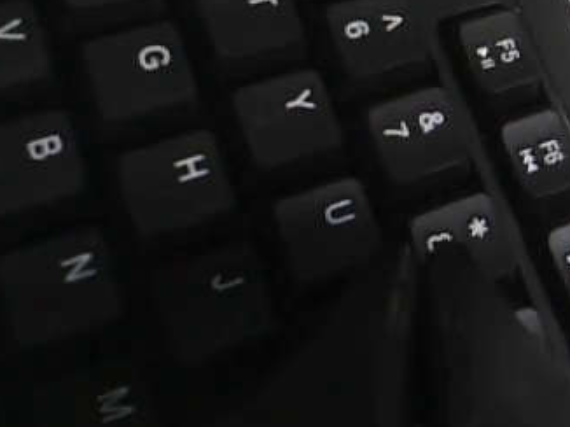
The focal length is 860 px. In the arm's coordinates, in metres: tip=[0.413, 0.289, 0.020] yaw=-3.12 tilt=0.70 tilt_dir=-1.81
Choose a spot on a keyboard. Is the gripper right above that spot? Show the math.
Keyboard: pixel (214, 21)
Going straight down, the gripper lands at: (401, 352)
Error right in the picture ≈ -0.032 m
Error up in the picture ≈ 0.051 m
Picture right, in the arm's axes = (cos(yaw), sin(yaw)) = (cos(-3.12), sin(-3.12)) = (-1.000, -0.022)
Picture up, in the arm's axes = (-sin(yaw), cos(yaw)) = (0.022, -1.000)
Move = error right · picture right + error up · picture up = -0.032 · (-1.000, -0.022) + 0.051 · (0.022, -1.000) = (0.033, -0.050) m
Goal = tip + move = (0.413, 0.289) + (0.033, -0.050) = (0.446, 0.239) m
Length of the move = √(0.033² + (-0.050)²) = 0.060 m
Lined up (within 0.02 m)? 0.060 ≥ 0.02, so no
